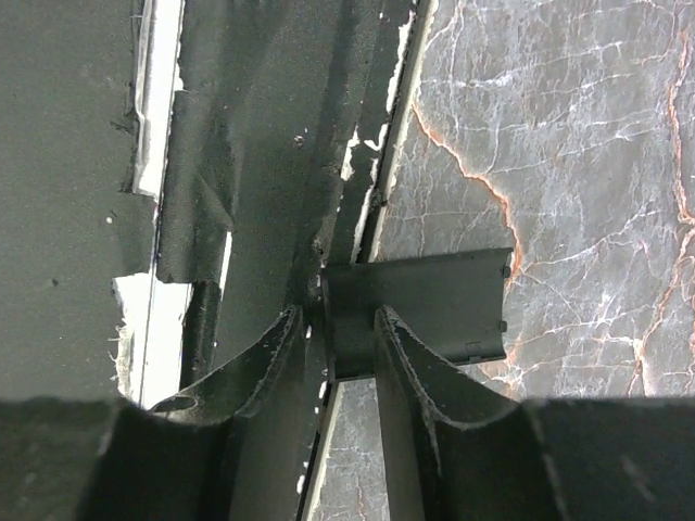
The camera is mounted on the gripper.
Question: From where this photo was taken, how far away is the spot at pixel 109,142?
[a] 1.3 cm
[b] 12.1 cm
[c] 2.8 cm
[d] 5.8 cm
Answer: [b]

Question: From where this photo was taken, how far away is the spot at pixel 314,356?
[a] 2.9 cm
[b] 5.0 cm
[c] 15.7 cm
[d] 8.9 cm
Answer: [c]

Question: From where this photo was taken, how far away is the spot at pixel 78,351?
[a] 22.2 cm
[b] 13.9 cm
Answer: [b]

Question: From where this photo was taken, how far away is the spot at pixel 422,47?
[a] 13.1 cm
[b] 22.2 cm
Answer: [a]

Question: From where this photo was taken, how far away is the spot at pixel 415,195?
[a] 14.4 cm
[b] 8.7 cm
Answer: [a]

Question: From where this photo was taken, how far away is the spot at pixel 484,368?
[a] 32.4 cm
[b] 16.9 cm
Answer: [b]

